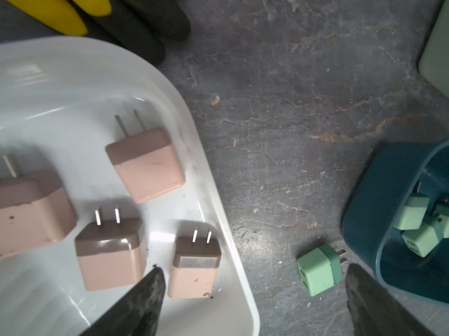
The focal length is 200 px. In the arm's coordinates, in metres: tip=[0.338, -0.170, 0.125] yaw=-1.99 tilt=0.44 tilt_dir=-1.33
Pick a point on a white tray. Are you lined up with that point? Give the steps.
White tray: at (48, 89)
Where the gripper would land: (229, 237)
Error right in the picture ≈ -0.105 m
Error up in the picture ≈ 0.092 m
Picture right, in the arm's axes = (cos(yaw), sin(yaw)) = (cos(-1.99), sin(-1.99)) = (-0.407, -0.913)
Picture up, in the arm's axes = (-sin(yaw), cos(yaw)) = (0.913, -0.407)
Move = error right × picture right + error up × picture up = -0.105 × (-0.407, -0.913) + 0.092 × (0.913, -0.407) = (0.127, 0.058) m
New position = tip + move = (0.338, -0.170) + (0.127, 0.058) = (0.465, -0.112) m
Length of the move = √(0.127² + 0.058²) = 0.140 m
Lined up (within 0.02 m)? 0.140 ≥ 0.02, so no
